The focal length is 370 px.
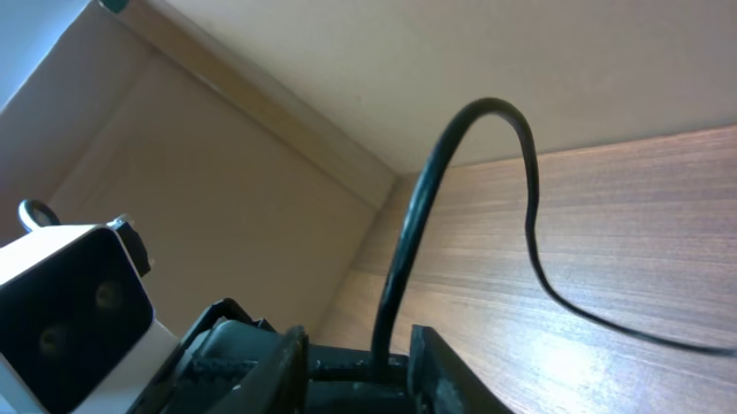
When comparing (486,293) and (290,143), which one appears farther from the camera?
(290,143)

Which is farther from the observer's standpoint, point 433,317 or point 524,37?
point 433,317

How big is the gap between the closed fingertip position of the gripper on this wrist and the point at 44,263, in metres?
0.090

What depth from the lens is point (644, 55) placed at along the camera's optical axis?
1.280 ft

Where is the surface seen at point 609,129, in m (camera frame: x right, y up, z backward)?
(0.332, 0.104, -0.501)

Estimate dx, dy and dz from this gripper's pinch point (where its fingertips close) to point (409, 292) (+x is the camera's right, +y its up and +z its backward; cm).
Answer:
(8.3, -12.6, -60.0)

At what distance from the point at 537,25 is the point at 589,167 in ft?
0.724

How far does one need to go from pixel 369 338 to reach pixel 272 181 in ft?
1.339

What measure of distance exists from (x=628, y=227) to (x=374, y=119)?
50.2 centimetres

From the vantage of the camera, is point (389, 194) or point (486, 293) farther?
point (389, 194)

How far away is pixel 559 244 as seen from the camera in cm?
49.8

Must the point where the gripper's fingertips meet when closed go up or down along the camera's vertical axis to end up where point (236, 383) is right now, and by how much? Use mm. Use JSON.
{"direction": "down", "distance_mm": 23}

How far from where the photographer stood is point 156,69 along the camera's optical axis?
772mm

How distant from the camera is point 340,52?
2.099ft

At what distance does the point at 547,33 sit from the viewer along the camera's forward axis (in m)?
0.421

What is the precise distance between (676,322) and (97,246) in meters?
0.458

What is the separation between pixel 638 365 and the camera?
0.357 m

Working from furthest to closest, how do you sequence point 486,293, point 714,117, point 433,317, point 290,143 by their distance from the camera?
point 290,143 > point 433,317 > point 486,293 > point 714,117

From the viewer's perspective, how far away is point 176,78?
2.583 ft

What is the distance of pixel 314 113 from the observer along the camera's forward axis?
0.893 metres

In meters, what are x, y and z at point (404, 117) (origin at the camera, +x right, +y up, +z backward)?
(0.078, 0.173, -0.728)

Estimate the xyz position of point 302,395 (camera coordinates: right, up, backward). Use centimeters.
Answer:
(-1.4, -4.3, -8.4)

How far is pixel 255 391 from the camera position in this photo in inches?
2.40

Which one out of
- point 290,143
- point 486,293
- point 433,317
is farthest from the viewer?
point 290,143

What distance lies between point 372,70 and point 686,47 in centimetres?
42.0

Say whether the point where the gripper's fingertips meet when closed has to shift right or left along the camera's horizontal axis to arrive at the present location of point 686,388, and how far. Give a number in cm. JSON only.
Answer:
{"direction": "right", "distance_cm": 28.0}

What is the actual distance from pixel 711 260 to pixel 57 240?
494mm
